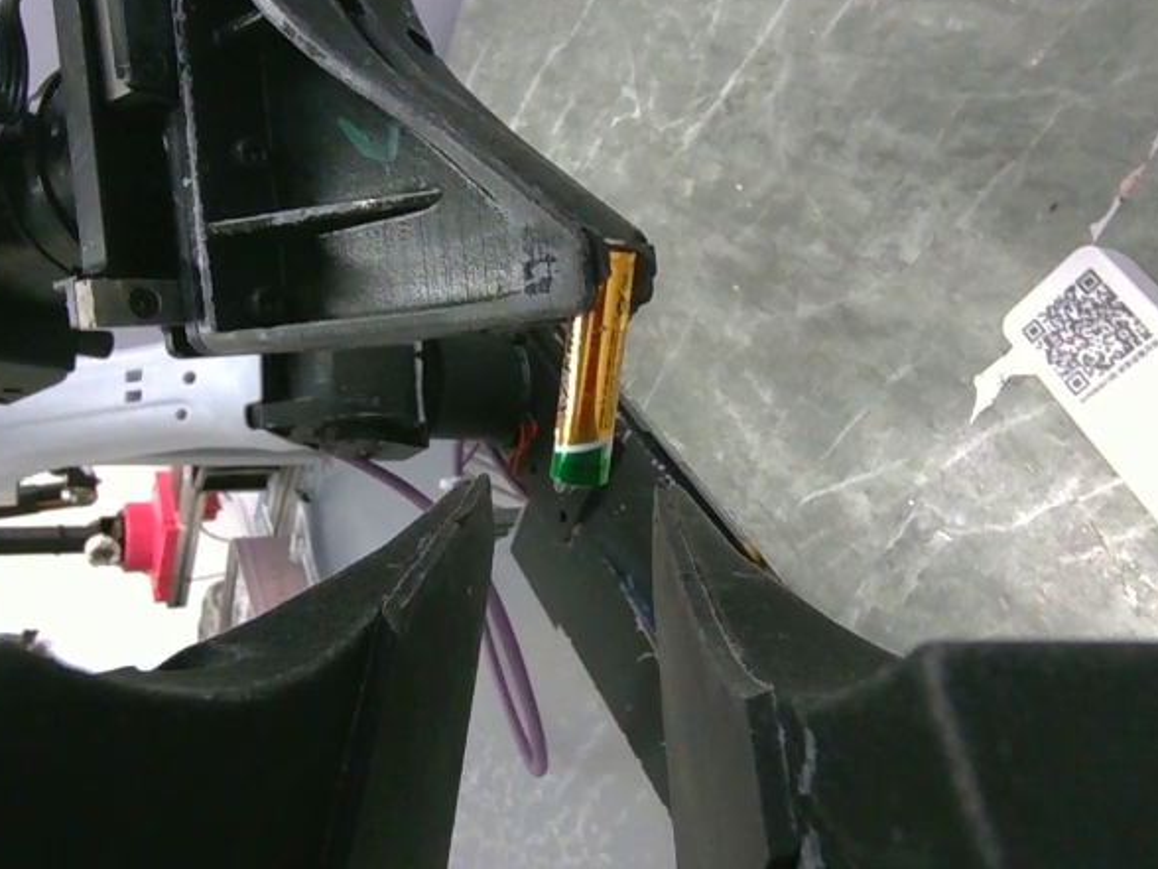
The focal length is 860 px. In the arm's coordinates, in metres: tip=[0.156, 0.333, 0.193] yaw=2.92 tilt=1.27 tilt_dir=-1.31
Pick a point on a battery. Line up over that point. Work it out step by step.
Battery: at (589, 381)
Where the gripper would land: (1095, 503)
Gap right in the picture ≈ 0.007 m (as if seen from straight overhead; perspective puts the point's pixel left of the landing spot)
Gap up in the picture ≈ 0.020 m
Picture right, in the arm's axes = (cos(yaw), sin(yaw)) = (cos(2.92), sin(2.92)) = (-0.976, 0.220)
Picture up, in the arm's axes = (-sin(yaw), cos(yaw)) = (-0.220, -0.976)
Move = gap right * picture right + gap up * picture up = 0.007 * (-0.976, 0.220) + 0.020 * (-0.220, -0.976) = (-0.011, -0.018) m
Goal = tip + move = (0.156, 0.333) + (-0.011, -0.018) = (0.145, 0.315) m
Length of the move = sqrt((-0.011)^2 + (-0.018)^2) = 0.021 m
Already lined up (within 0.02 m)? 0.021 >= 0.02, so no
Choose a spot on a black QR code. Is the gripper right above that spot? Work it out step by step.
Black QR code: at (1088, 332)
Where the gripper would land: (1095, 503)
Gap right in the picture ≈ 0.012 m
Gap up in the picture ≈ 0.046 m
Picture right, in the arm's axes = (cos(yaw), sin(yaw)) = (cos(2.92), sin(2.92)) = (-0.976, 0.220)
Picture up, in the arm's axes = (-sin(yaw), cos(yaw)) = (-0.220, -0.976)
Move = gap right * picture right + gap up * picture up = 0.012 * (-0.976, 0.220) + 0.046 * (-0.220, -0.976) = (-0.022, -0.042) m
Goal = tip + move = (0.156, 0.333) + (-0.022, -0.042) = (0.134, 0.291) m
Length of the move = sqrt((-0.022)^2 + (-0.042)^2) = 0.047 m
Lined up (within 0.02 m)? 0.047 >= 0.02, so no
